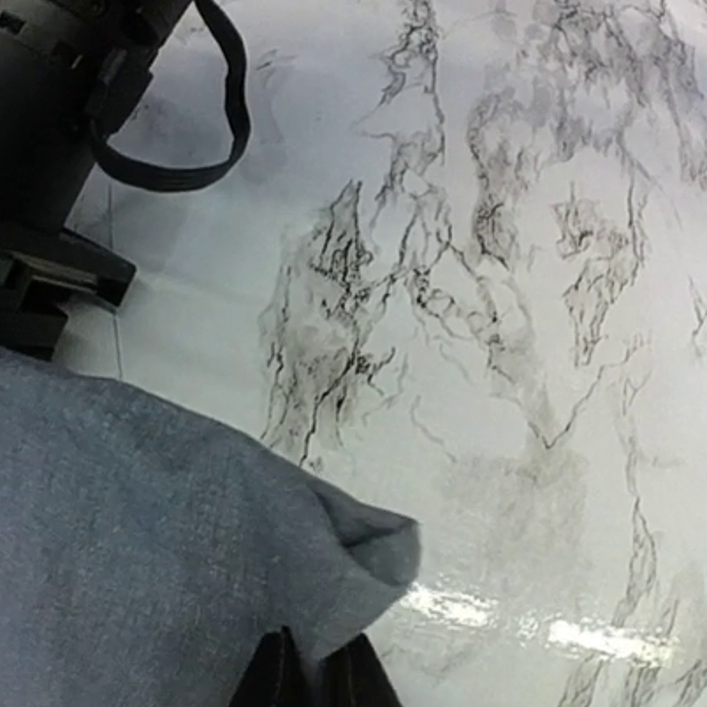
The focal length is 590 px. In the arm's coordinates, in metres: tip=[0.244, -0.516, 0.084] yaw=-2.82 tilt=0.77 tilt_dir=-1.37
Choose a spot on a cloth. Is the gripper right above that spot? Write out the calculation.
Cloth: at (71, 583)
Spot straight below the gripper: (315, 658)
Offset right in the picture ≈ -0.056 m
Offset up in the picture ≈ 0.009 m
Picture right, in the arm's axes = (cos(yaw), sin(yaw)) = (cos(-2.82), sin(-2.82)) = (-0.949, -0.316)
Picture up, in the arm's axes = (-sin(yaw), cos(yaw)) = (0.316, -0.949)
Move = offset right · picture right + offset up · picture up = -0.056 · (-0.949, -0.316) + 0.009 · (0.316, -0.949) = (0.056, 0.009) m
Goal = tip + move = (0.244, -0.516) + (0.056, 0.009) = (0.300, -0.507) m
Distance to move = √(0.056² + 0.009²) = 0.057 m
Lined up (within 0.02 m)? 0.057 ≥ 0.02, so no
